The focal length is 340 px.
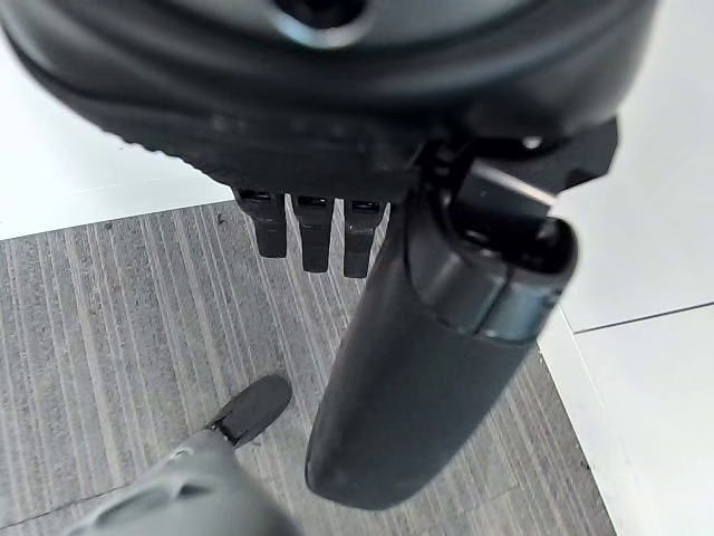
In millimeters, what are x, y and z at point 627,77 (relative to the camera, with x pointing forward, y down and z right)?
(48, -29, 37)

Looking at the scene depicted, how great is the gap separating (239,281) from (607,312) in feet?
2.07

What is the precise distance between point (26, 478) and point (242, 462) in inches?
11.96

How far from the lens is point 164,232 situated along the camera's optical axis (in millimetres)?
627

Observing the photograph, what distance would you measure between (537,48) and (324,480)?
97 mm

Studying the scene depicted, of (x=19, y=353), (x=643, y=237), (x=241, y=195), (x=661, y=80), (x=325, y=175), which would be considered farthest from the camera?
(x=19, y=353)

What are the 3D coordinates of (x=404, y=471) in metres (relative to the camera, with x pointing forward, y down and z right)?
(0.078, 0.044, 0.007)

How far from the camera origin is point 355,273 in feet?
0.48

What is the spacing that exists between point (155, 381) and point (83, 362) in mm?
113

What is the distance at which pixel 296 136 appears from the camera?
2.09 inches

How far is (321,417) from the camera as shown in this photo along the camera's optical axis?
0.279 feet

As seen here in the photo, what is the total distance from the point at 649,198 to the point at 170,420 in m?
0.77

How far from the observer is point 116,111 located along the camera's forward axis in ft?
0.17

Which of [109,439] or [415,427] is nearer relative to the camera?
[415,427]

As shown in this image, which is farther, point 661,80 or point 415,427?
point 661,80

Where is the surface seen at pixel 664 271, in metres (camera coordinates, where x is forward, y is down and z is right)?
(0.445, -0.012, 0.383)

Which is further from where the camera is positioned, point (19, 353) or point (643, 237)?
point (19, 353)

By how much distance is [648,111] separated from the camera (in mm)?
414

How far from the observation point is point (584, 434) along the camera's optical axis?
0.65 metres

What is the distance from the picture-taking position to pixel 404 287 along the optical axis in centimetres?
6.1

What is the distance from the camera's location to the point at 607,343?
555mm

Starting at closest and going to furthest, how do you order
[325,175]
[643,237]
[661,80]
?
1. [325,175]
2. [661,80]
3. [643,237]

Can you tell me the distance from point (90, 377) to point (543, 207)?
0.70 meters
